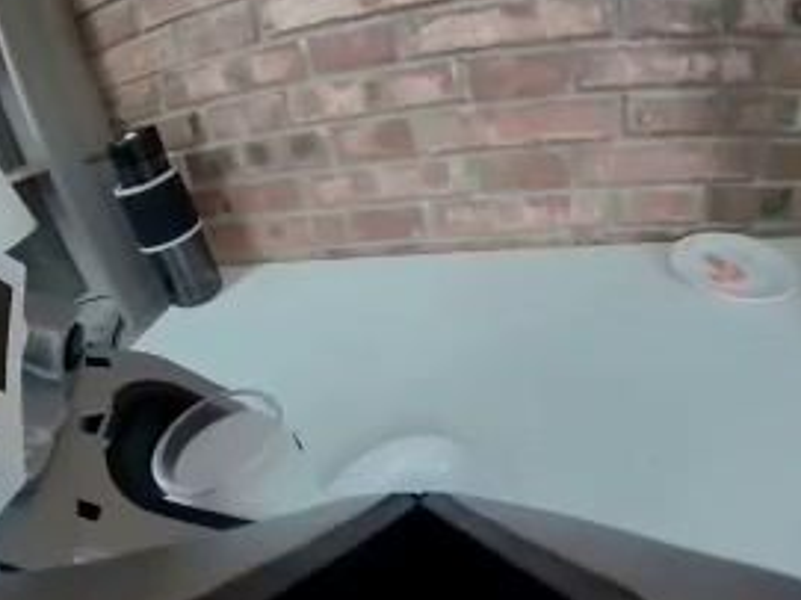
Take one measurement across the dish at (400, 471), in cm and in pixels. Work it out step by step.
Real span ~ 9.2 cm
Edges: (346, 466), (467, 462)
Span in the image = sqrt((467 - 346)**2 + (466 - 462)**2) = 121 px
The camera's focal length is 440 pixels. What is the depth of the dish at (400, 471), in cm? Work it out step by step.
Depth = focal length * real span / span in the image = 440 * 9.2 / 121 = 33.5 cm
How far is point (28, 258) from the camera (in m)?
0.646
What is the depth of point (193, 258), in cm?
57.4
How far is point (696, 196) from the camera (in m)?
0.505
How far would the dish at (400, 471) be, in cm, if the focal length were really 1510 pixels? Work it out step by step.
Depth = focal length * real span / span in the image = 1510 * 9.2 / 121 = 114.8 cm
